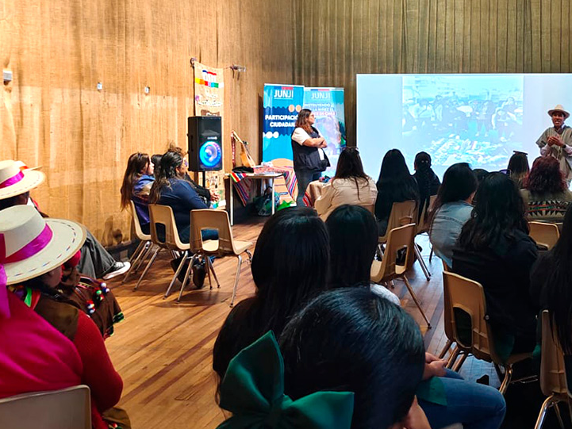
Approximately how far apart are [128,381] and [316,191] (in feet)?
15.9

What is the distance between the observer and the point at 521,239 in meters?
3.54

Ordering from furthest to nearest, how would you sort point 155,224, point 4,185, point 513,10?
1. point 513,10
2. point 155,224
3. point 4,185

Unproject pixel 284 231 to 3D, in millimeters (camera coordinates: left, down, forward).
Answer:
(5, 52, 2327)

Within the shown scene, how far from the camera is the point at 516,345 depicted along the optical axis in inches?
138

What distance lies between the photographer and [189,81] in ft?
31.2

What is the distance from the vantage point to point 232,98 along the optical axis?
1095 centimetres

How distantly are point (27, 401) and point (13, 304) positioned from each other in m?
0.26

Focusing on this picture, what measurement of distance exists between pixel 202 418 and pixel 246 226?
7039 millimetres

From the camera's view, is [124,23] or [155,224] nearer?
[155,224]

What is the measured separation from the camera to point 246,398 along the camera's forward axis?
1065 millimetres

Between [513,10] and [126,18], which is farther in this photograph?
[513,10]

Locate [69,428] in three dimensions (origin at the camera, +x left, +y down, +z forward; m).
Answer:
(0.60, 0.60, 2.06)

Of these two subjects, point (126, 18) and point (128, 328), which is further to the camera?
point (126, 18)

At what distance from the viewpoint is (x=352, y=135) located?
13529mm

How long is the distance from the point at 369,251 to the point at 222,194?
736 centimetres

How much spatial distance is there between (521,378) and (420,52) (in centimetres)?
1006

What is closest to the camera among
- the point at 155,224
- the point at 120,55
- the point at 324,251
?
the point at 324,251

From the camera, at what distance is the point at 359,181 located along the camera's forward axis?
6.44 metres

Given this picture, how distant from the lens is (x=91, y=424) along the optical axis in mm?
2152

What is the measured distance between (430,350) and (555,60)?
8927mm

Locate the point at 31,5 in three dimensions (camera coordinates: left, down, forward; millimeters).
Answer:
(2212, -1813, 6452)

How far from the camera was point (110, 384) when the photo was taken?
2232 millimetres
